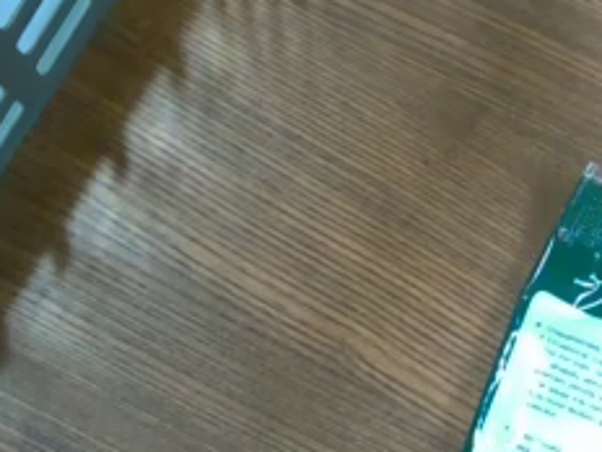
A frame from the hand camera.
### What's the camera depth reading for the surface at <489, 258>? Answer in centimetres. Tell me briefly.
Depth: 28.2 centimeters.

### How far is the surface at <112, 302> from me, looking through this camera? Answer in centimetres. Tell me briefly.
Estimated at 28.2 centimeters.

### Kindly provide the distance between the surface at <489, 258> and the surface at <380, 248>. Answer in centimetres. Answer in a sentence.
The distance is about 3.7 centimeters.

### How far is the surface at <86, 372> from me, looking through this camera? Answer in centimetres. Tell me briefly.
Somewhere near 28.0 centimeters.

